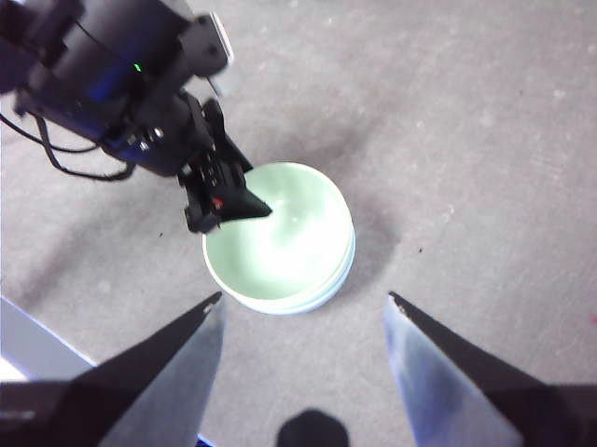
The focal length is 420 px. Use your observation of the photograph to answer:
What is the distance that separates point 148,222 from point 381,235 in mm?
281

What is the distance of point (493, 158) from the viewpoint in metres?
0.457

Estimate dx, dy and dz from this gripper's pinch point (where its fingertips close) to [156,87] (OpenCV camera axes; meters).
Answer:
(-0.100, -0.116, 0.148)

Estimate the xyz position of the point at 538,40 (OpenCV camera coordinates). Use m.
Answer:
(0.287, -0.225, 0.521)

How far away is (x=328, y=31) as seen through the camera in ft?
2.011

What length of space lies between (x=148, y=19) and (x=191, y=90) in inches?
14.68

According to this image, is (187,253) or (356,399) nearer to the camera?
(356,399)

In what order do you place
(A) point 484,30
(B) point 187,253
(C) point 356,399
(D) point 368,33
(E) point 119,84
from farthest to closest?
(D) point 368,33, (A) point 484,30, (B) point 187,253, (C) point 356,399, (E) point 119,84

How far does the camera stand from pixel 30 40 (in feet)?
0.804

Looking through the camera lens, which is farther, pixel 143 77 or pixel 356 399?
pixel 356 399

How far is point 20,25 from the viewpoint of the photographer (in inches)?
9.59

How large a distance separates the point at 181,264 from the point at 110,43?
276 mm

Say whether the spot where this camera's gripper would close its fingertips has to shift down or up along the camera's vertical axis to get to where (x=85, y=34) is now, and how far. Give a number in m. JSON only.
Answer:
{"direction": "up", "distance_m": 0.135}

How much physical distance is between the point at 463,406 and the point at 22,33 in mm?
294

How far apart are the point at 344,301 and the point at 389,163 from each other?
171mm

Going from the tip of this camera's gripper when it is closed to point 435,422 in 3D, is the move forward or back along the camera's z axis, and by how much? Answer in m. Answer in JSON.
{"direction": "back", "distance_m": 0.038}

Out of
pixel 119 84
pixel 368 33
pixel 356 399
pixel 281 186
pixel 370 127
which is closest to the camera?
pixel 119 84

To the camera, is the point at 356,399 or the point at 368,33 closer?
the point at 356,399

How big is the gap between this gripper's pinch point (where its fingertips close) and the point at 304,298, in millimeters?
216

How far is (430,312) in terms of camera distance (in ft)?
1.304

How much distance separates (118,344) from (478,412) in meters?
0.446

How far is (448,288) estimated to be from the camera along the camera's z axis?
0.404 meters

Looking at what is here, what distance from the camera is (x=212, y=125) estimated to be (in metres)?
0.352

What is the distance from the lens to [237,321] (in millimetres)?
432

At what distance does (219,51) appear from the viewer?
0.886 ft

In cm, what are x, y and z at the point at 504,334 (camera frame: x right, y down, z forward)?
(17.6, 10.0, 37.5)

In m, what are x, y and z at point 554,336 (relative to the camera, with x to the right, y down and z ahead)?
(0.215, 0.100, 0.366)
